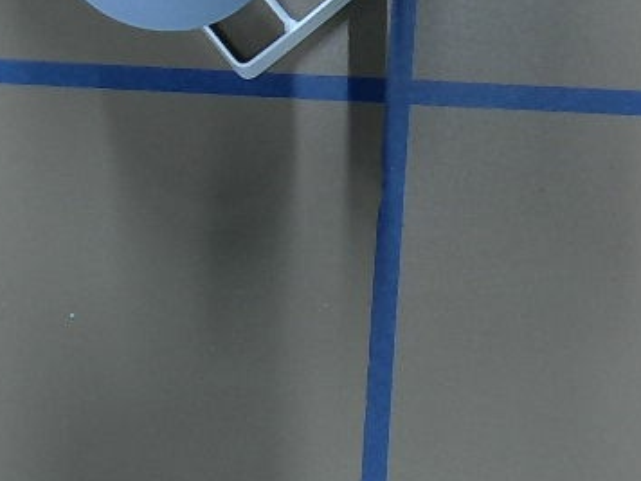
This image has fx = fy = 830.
camera range to point (288,328) (centimetres): 33.3
viewer distance to point (36,67) (centimetres): 35.1
distance from camera to point (586,308) (centimetres): 32.7
camera range to point (148,460) (centimetres): 33.0
distance point (586,308) to point (422,308) (centimetres): 6.5
point (456,456) distance from viewpoint (centimetres): 32.4
point (422,308) depth (from camera) (centimetres): 33.1
